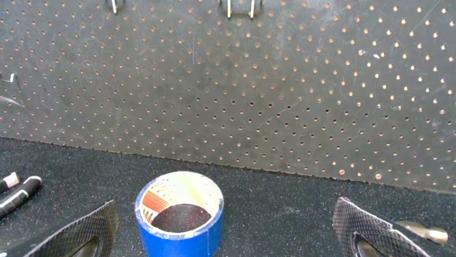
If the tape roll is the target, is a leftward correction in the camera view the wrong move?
no
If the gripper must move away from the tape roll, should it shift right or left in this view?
right
